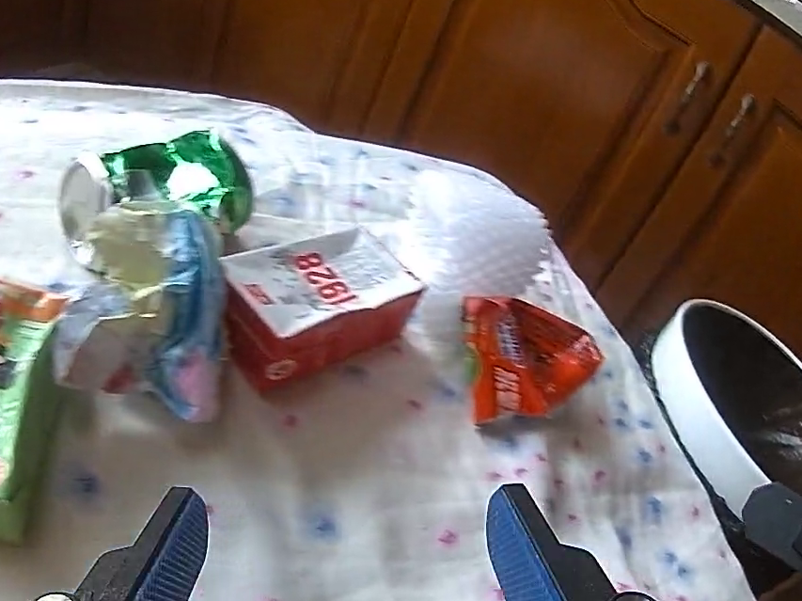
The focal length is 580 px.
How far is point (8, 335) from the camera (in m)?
0.165
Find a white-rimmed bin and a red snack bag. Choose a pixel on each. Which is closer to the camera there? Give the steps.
White-rimmed bin: pixel (718, 418), depth ≈ 25.0 cm
Red snack bag: pixel (521, 356), depth ≈ 22.6 cm
Compare the depths: 22.6 < 25.0
Closer: red snack bag
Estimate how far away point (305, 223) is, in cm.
29.5
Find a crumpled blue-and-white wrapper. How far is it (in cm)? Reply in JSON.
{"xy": [173, 314], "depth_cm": 16.6}
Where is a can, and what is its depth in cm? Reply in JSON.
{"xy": [173, 182], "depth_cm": 24.6}
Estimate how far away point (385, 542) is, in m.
0.186
